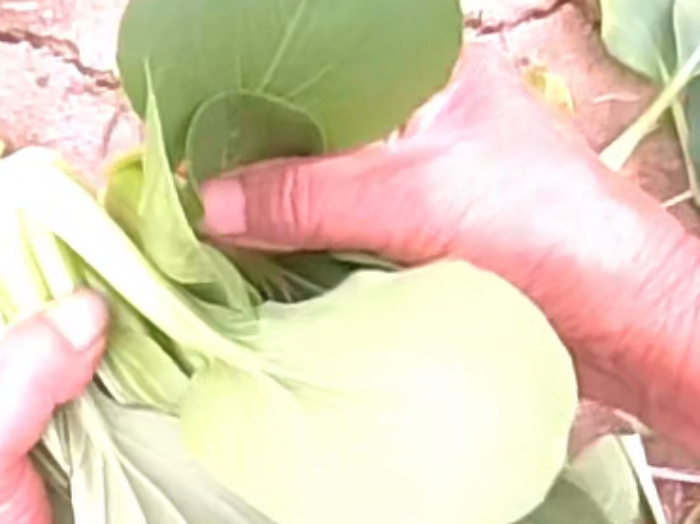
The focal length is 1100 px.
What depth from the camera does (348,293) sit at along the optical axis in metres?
0.27

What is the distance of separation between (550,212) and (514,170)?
0.01m

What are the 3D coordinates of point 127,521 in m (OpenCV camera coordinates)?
(-0.058, 0.068, 0.280)

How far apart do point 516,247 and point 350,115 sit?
0.05m

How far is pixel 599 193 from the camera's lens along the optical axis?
28.2cm

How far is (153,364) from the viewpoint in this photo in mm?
281

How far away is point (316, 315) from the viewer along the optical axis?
0.882 ft

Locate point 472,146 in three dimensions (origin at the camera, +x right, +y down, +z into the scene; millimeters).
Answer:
(30, -30, 289)

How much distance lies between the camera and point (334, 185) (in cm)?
28.7

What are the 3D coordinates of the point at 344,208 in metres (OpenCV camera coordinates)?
(-0.002, -0.014, 0.287)

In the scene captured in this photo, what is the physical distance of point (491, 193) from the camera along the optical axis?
0.913 feet

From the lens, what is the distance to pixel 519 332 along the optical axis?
0.771ft

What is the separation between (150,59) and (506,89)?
9.8cm

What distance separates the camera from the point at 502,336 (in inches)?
9.36

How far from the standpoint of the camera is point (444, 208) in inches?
11.01

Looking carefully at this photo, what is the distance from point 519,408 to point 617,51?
29.4 cm
